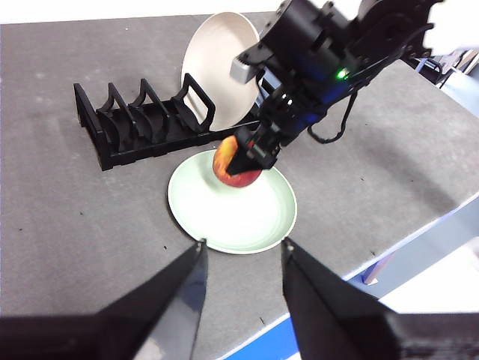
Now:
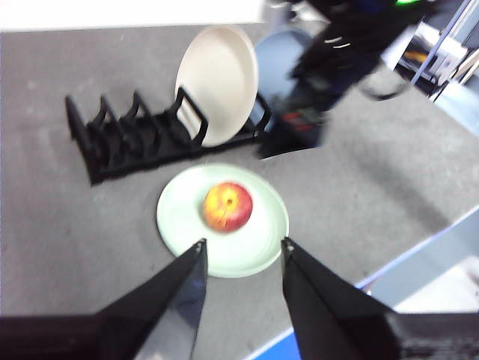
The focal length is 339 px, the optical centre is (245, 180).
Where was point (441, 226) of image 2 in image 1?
[449, 207]
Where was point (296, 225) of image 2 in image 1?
[304, 207]
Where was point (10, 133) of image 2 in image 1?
[21, 120]
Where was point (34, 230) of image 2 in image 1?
[48, 212]
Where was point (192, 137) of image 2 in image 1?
[200, 122]
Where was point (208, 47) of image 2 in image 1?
[214, 33]
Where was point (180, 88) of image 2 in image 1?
[186, 75]
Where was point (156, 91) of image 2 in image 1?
[163, 80]
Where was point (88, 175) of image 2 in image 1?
[99, 160]
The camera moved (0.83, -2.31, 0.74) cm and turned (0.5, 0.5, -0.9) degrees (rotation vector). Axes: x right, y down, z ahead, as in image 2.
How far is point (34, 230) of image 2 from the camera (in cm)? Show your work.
In image 1: (48, 212)
Lens distortion: small
With the camera's turn undone = (48, 212) rotated by (-0.5, -0.5, 0.9) degrees = (43, 212)
Parallax in y = 212 - 230 = -18 px
Pixels from centre = 212 - 180 = 32 px
Depth = (focal length * move down - pixels from centre * move ahead) / parallax = (339 * (-2.31) - 32 * 0.74) / (-18) = (-783.09 - 23.68) / (-18) = -806.77 / (-18) = 44.8 cm
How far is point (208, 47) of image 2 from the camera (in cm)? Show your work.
In image 1: (214, 33)
Lens distortion: small
With the camera's turn undone = (214, 33) rotated by (-0.5, -0.5, 0.9) degrees = (213, 36)
Parallax in y = 36 - 47 = -11 px
Pixels from centre = 36 - 180 = -144 px
Depth = (focal length * move down - pixels from centre * move ahead) / parallax = (339 * (-2.31) - (-144) * 0.74) / (-11) = (-783.09 - (-106.56)) / (-11) = -676.53 / (-11) = 61.5 cm
